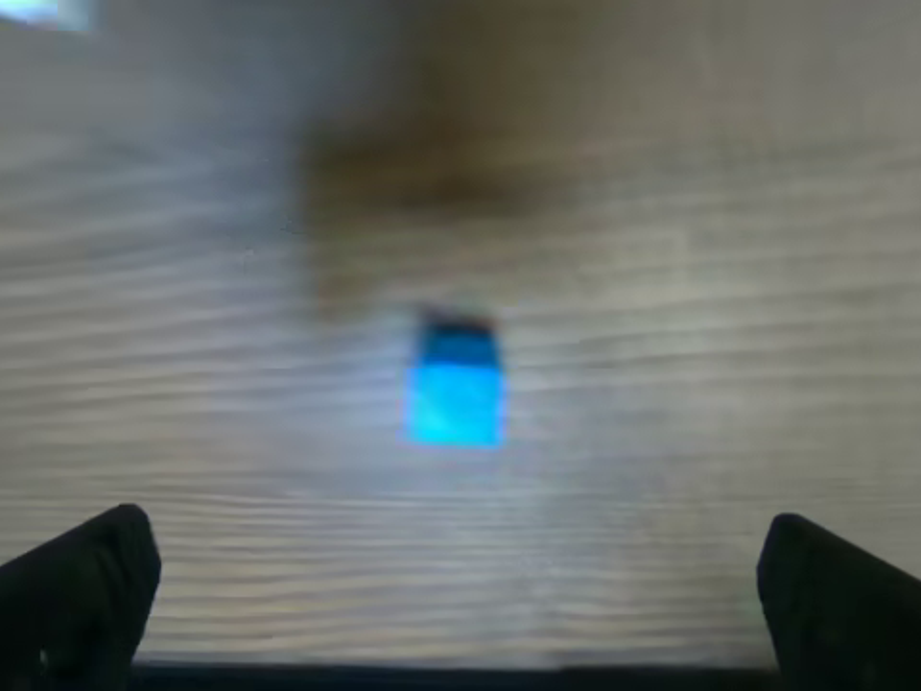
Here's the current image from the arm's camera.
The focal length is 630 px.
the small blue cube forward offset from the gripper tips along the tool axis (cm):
7.9
